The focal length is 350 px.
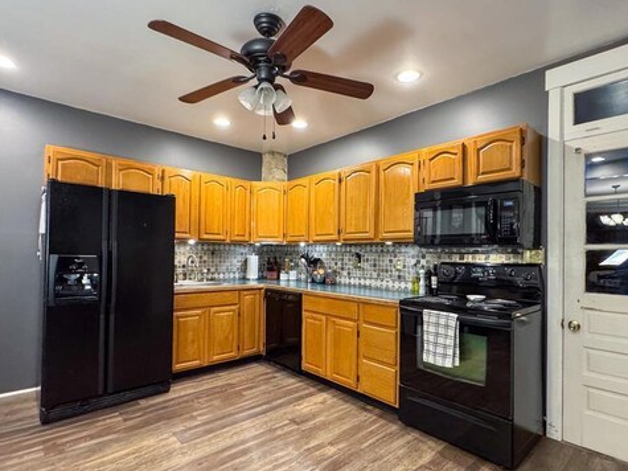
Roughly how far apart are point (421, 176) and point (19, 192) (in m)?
3.56

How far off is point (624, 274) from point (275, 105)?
247cm

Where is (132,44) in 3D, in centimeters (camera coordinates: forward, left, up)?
(242, 123, 129)

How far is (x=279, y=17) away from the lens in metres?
2.09

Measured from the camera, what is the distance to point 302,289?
361 cm

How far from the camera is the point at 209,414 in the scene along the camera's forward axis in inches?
106

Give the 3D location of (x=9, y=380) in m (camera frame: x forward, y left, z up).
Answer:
(3.02, 2.67, -1.28)

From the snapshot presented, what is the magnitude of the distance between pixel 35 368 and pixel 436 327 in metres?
3.53

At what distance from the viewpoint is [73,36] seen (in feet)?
7.69

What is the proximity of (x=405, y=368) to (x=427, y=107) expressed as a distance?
2.37m

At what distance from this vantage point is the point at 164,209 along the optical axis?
322cm

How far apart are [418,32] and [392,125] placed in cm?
144

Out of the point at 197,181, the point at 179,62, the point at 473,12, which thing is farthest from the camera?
the point at 197,181

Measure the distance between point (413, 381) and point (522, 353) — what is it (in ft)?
2.50

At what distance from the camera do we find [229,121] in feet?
12.4

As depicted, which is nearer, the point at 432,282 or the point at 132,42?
the point at 132,42

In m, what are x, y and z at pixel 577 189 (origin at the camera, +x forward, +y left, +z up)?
(2.43, -1.82, 0.31)

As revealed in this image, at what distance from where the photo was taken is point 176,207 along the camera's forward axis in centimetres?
368

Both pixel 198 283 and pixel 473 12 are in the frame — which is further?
pixel 198 283

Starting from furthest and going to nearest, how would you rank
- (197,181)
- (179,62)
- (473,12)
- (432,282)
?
(197,181)
(432,282)
(179,62)
(473,12)

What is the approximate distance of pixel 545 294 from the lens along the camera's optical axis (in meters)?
2.51

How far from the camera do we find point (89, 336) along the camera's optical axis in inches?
108

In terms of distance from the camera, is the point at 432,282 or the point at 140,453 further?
the point at 432,282
